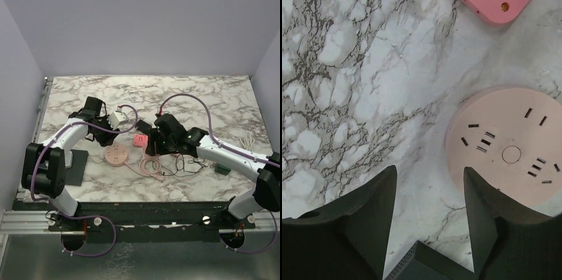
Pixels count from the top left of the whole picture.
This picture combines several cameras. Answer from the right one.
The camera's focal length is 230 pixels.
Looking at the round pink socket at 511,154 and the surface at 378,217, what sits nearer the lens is the surface at 378,217.
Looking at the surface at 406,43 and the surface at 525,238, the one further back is the surface at 406,43.
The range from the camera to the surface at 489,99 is one hundred sixty millimetres.
